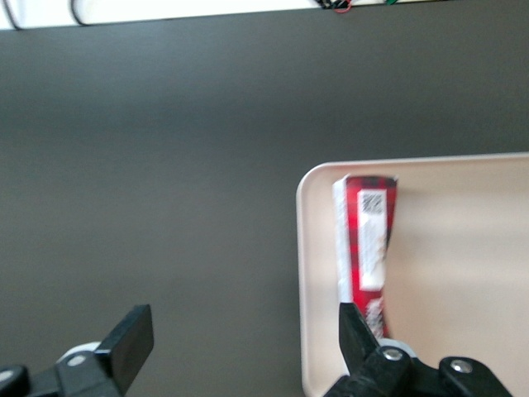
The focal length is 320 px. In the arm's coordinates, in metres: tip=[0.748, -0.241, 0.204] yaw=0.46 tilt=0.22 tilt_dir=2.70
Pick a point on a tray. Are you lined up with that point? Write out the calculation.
Tray: pixel (307, 272)
Going straight down, the gripper lands at: (278, 250)
Error right in the picture ≈ 0.032 m
Error up in the picture ≈ -0.024 m
Picture right, in the arm's axes = (cos(yaw), sin(yaw)) = (cos(0.46), sin(0.46)) = (0.896, 0.444)
Picture up, in the arm's axes = (-sin(yaw), cos(yaw)) = (-0.444, 0.896)
Move = error right × picture right + error up × picture up = 0.032 × (0.896, 0.444) + (-0.024) × (-0.444, 0.896) = (0.039, -0.007) m
Goal = tip + move = (0.748, -0.241) + (0.039, -0.007) = (0.787, -0.248) m
Length of the move = √(0.039² + (-0.007)²) = 0.040 m
Lined up (within 0.02 m)? 0.040 ≥ 0.02, so no
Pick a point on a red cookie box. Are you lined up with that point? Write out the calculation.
Red cookie box: pixel (365, 244)
Going straight down, the gripper lands at: (278, 250)
Error right in the picture ≈ 0.077 m
Error up in the picture ≈ 0.020 m
Picture right, in the arm's axes = (cos(yaw), sin(yaw)) = (cos(0.46), sin(0.46)) = (0.896, 0.444)
Picture up, in the arm's axes = (-sin(yaw), cos(yaw)) = (-0.444, 0.896)
Move = error right × picture right + error up × picture up = 0.077 × (0.896, 0.444) + 0.020 × (-0.444, 0.896) = (0.060, 0.052) m
Goal = tip + move = (0.748, -0.241) + (0.060, 0.052) = (0.808, -0.189) m
Length of the move = √(0.060² + 0.052²) = 0.079 m
Lined up (within 0.02 m)? 0.079 ≥ 0.02, so no
